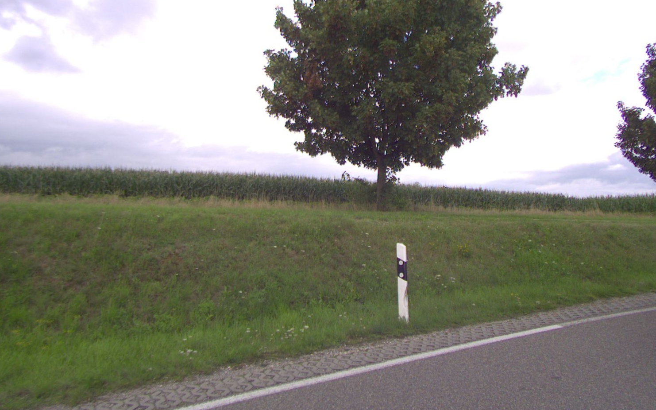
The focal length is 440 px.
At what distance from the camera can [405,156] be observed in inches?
662

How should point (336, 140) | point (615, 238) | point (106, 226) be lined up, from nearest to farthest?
point (106, 226) < point (615, 238) < point (336, 140)

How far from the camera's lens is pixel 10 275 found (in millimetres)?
5727

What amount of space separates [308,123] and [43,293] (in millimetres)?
13722

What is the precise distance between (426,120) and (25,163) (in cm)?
2268

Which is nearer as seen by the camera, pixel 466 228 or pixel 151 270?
pixel 151 270

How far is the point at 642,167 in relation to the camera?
24312mm

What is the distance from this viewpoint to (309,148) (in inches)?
764

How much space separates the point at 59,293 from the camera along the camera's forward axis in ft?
18.7

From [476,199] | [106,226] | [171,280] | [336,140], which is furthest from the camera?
[476,199]

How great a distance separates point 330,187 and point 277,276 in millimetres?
20829

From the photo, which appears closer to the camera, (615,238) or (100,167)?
(615,238)

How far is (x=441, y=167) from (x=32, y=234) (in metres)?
17.5

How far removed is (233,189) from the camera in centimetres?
2559

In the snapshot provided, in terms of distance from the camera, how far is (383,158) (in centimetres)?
1703

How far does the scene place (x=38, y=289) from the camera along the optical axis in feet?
18.6

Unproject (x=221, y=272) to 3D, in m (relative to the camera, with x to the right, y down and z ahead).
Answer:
(-1.73, 1.04, 7.10)

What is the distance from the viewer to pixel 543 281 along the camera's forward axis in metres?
8.55

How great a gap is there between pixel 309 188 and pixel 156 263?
68.2 ft

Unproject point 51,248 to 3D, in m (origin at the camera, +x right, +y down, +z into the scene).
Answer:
(-3.98, 0.60, 6.33)

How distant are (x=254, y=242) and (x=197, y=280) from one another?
4.84ft

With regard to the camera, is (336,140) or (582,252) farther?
(336,140)

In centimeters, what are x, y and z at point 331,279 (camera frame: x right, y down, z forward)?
(5, 124, 761)
